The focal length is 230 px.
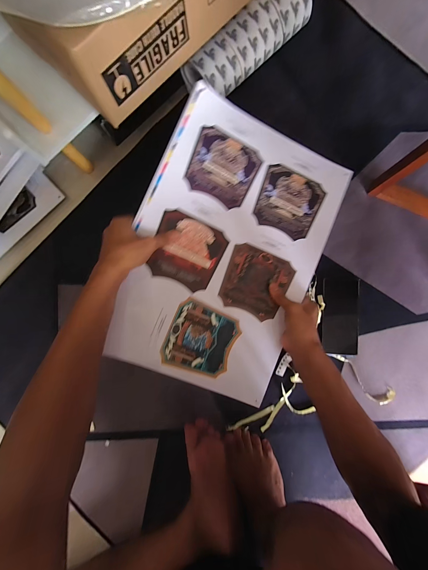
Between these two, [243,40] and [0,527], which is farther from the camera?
[243,40]

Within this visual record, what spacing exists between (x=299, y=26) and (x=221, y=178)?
467 mm

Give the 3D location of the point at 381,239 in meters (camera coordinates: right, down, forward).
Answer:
(0.372, -0.100, 0.507)

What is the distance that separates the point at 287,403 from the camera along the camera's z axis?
0.494m

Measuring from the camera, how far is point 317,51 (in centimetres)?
56.7

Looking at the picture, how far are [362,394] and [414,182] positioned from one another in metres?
0.495

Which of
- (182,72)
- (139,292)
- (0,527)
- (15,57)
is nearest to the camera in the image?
(0,527)

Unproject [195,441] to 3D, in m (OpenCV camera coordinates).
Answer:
(-0.038, 0.323, 0.472)

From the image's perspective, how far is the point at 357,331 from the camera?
19.40 inches

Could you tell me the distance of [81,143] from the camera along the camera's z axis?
1.806ft

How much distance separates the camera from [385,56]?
0.567 m

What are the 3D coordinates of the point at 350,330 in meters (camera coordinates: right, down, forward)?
(0.286, 0.095, 0.481)

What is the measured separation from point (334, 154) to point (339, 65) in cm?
22.9

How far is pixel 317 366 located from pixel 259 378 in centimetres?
11.0

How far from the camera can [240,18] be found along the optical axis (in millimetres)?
486

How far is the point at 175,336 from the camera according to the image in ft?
1.328

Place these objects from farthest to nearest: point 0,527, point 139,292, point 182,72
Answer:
point 182,72, point 139,292, point 0,527

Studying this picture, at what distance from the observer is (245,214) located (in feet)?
1.395

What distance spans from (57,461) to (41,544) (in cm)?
6.0

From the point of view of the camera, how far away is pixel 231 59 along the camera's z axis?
0.491 m

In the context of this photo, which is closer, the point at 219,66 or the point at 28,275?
the point at 219,66

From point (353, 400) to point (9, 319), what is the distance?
0.731 metres
